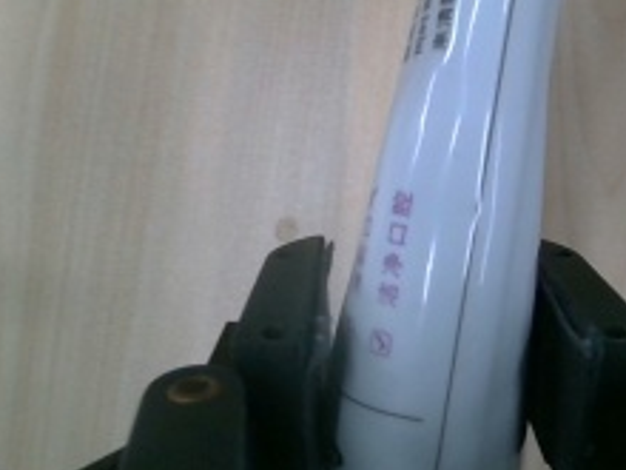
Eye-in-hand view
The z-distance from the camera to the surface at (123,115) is 175 millimetres.
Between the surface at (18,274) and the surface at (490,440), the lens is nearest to the surface at (490,440).
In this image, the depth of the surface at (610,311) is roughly 75 millimetres.
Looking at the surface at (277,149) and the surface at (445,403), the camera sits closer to the surface at (445,403).
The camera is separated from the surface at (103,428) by 161 millimetres.
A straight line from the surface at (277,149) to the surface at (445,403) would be 105 millimetres long.
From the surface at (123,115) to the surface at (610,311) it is 141 millimetres.
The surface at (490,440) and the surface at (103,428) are 118 millimetres apart.
